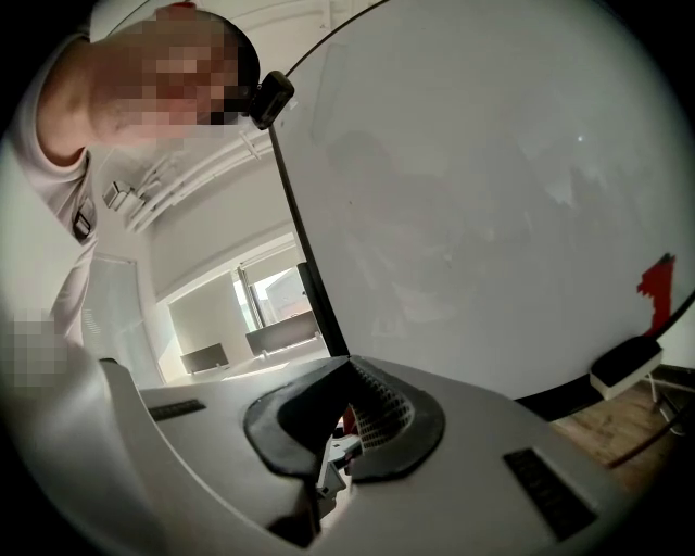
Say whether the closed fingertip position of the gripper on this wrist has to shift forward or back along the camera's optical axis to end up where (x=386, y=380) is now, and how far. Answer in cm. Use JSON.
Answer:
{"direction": "back", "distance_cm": 3.2}

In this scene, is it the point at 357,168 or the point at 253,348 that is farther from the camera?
the point at 253,348

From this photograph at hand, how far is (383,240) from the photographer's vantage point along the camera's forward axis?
218mm

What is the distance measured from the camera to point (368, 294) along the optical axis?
0.25 m

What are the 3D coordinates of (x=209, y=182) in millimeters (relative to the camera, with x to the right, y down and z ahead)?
(-1710, -1152, 1484)

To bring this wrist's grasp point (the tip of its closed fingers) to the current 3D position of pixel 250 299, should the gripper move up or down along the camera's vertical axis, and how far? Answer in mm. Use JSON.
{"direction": "down", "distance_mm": 202}

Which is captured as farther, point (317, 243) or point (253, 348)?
point (253, 348)

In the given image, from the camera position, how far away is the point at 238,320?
163.6cm

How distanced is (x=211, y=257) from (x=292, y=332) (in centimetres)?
129.1

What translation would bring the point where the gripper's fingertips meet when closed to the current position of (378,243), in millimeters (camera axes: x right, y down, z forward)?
(49, -99, 117)

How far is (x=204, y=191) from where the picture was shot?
5.113ft

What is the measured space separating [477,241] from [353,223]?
16.7 centimetres

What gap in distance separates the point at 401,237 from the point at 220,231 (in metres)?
2.09

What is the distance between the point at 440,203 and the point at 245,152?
2118mm

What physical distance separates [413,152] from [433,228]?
4.10 inches

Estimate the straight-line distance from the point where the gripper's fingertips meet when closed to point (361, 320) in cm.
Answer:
16.0

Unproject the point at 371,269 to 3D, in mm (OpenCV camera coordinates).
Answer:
(34, -10, 237)

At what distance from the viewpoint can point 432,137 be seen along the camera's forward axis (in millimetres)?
155

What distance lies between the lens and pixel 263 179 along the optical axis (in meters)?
1.60

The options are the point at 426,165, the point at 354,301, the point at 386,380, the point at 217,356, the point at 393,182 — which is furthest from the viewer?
the point at 217,356

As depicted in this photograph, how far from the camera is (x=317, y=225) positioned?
28.1cm

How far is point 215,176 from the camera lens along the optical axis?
1.42 metres

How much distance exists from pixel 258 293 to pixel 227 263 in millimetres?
490

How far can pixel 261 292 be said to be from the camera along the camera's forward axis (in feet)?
5.73

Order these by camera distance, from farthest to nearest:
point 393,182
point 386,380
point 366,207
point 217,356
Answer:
1. point 217,356
2. point 366,207
3. point 393,182
4. point 386,380

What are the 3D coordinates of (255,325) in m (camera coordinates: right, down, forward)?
(-1.057, 0.553, 1.686)
